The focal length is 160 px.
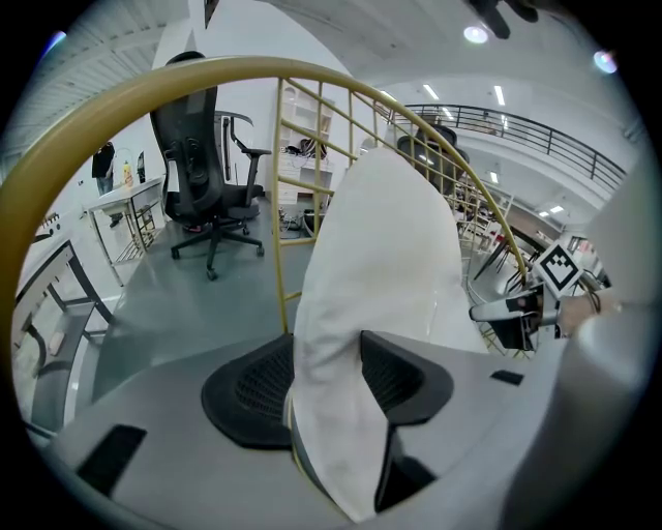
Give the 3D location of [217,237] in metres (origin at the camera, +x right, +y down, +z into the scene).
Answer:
(-0.732, -0.144, 0.895)

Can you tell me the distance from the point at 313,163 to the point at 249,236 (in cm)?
160.1

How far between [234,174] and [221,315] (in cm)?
121.5

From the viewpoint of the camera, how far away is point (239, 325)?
593mm

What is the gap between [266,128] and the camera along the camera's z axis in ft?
6.077

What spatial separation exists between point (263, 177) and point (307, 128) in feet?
3.544

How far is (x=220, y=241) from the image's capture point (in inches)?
43.63

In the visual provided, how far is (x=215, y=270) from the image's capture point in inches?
32.64

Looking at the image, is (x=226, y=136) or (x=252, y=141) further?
(x=252, y=141)

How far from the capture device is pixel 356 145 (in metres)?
2.787

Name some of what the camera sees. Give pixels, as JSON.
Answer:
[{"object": "cushion", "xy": [384, 269]}]

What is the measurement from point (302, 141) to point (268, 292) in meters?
2.567

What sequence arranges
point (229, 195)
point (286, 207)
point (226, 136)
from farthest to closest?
1. point (286, 207)
2. point (226, 136)
3. point (229, 195)

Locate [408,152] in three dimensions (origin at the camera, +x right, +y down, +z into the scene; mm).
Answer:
(566, -762, 910)

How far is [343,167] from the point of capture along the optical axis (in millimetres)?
2941

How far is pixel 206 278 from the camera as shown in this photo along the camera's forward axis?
2.477ft

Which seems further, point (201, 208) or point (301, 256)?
point (301, 256)

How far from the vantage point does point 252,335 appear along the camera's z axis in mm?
570
